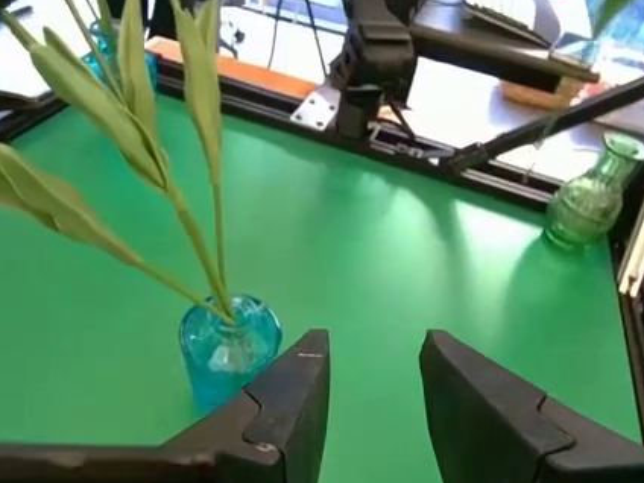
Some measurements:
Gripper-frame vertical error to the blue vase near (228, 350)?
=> down by 10.7 cm
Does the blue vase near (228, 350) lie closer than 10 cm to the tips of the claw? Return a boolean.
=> false
